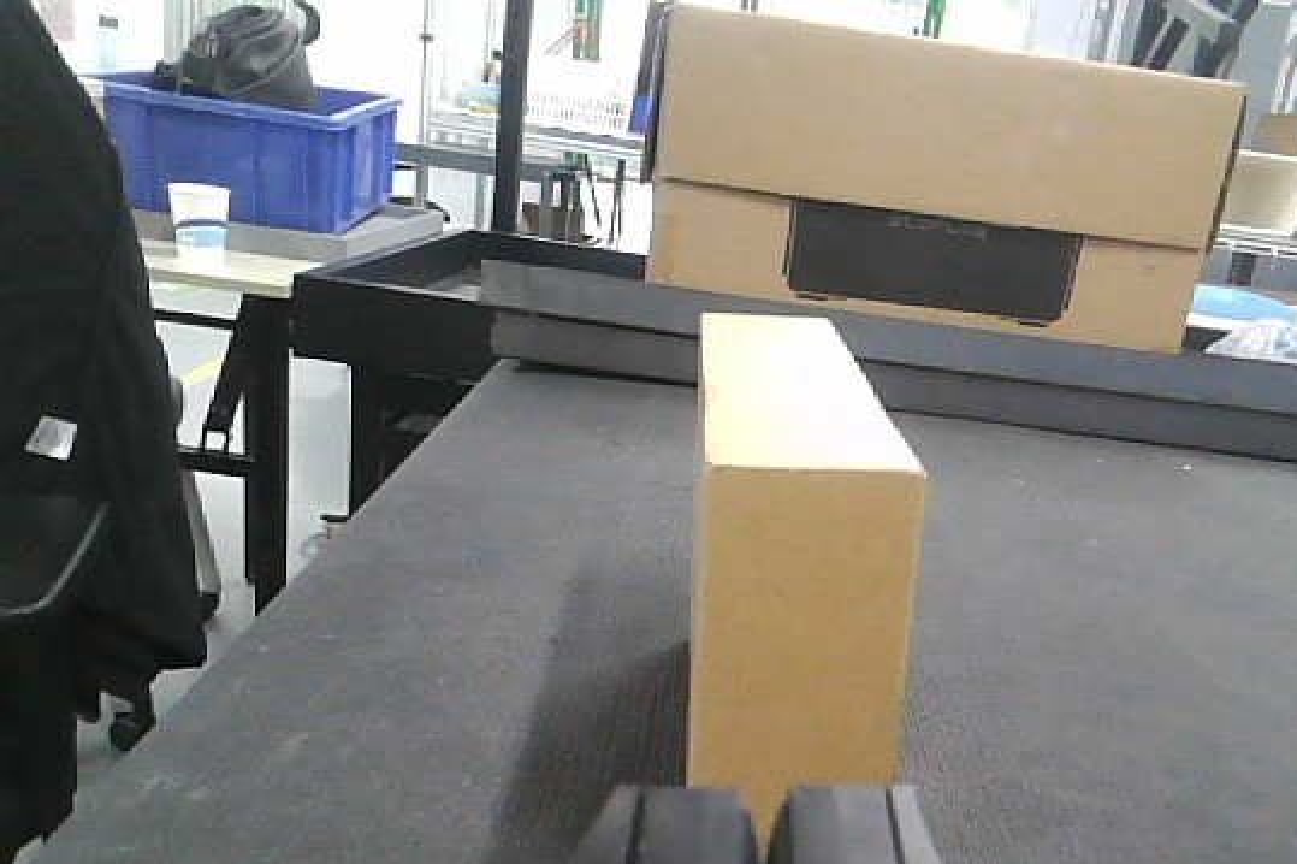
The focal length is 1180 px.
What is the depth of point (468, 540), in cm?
62.7
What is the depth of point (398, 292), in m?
1.410
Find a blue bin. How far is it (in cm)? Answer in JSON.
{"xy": [241, 152], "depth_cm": 157.5}
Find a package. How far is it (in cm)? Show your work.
Position in the image: (804, 564)
Opposite edges: (694, 578), (916, 585)
Size in pixels = sqrt((916 - 694)^2 + (585 - 578)^2) = 222 px
True size: about 5.6 cm
Depth = focal length * true size / size in pixels = 1180 * 5.6 / 222 = 29.8 cm
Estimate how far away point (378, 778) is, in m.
0.408
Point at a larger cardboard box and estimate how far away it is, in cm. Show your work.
Position in the image: (939, 181)
Opposite edges: (649, 141), (1219, 218)
Size in pixels = sqrt((1219 - 649)^2 + (218 - 141)^2) = 575 px
True size: about 47.8 cm
Depth = focal length * true size / size in pixels = 1180 * 47.8 / 575 = 98.1 cm
